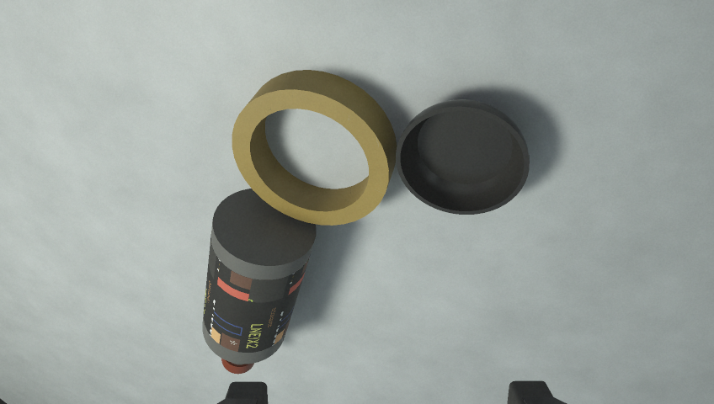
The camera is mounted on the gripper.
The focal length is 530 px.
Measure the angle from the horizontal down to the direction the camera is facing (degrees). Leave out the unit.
47
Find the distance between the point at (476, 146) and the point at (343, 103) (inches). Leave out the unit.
3.2
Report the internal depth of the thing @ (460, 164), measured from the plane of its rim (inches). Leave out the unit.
0.7
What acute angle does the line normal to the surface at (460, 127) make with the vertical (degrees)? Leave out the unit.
0
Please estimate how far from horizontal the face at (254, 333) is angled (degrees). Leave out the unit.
27
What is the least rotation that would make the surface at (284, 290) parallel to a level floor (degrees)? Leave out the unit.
52
